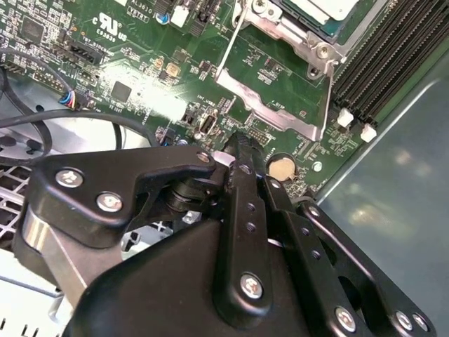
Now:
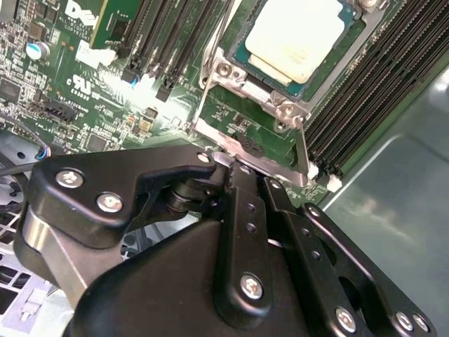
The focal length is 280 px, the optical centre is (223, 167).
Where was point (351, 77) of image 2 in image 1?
[391, 15]
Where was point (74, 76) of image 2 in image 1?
[101, 14]
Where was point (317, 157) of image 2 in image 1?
[351, 104]
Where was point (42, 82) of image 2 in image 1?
[67, 21]
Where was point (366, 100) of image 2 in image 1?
[404, 42]
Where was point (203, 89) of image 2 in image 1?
[233, 30]
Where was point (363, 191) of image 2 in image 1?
[398, 140]
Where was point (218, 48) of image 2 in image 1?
out of view
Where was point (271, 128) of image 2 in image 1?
[304, 74]
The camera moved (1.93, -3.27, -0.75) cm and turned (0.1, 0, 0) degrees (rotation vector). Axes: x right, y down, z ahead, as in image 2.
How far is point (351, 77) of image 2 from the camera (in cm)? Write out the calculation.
In image 1: (391, 15)
Lens distortion: small
Corrected for the turn = (391, 15) rotated by (-0.1, 0, 0) degrees = (391, 16)
Shift in y = 16 - 77 = -61 px
Pixels from centre = 16 - 167 = -151 px
Depth = (focal length * move down - pixels from centre * move ahead) / shift = (280 * (-3.27) - (-151) * (-0.75)) / (-61) = (-915.6 - 113.25) / (-61) = -1028.85 / (-61) = 16.9 cm
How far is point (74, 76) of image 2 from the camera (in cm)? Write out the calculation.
In image 1: (101, 14)
Lens distortion: small
Corrected for the turn = (101, 14) rotated by (-0.1, 0, 0) degrees = (101, 15)
Shift in y = 15 - 76 = -61 px
Pixels from centre = 15 - 167 = -152 px
Depth = (focal length * move down - pixels from centre * move ahead) / shift = (280 * (-3.27) - (-152) * (-0.75)) / (-61) = (-915.6 - 114) / (-61) = -1029.6 / (-61) = 16.9 cm
